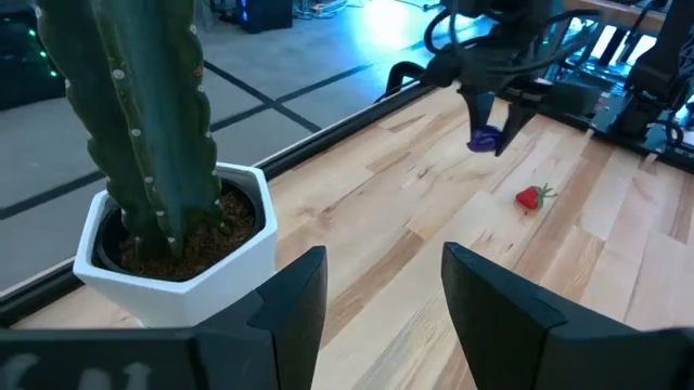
Does the cactus seen at <141, 118> appear deeper in the image than point <26, 231>? -> nope
Camera-to-point <295, 177> range? Round it. -> 0.52 meters
Which is closest to the camera between point <262, 304> and point <301, 22>? -> point <262, 304>
is point <55, 234> more distant from the lens than point <478, 284> -> yep
how far away is point <26, 231> from the cactus seen at <141, 118>
Round it. -> 1.75 meters
Give me the direct distance from point <301, 22> to point <55, 234>. Round it. -> 3.09 meters
distance camera point <444, 131>
Round it. -> 0.66 meters
need distance point <444, 131> to point <295, 177>
Round it. -> 0.31 meters
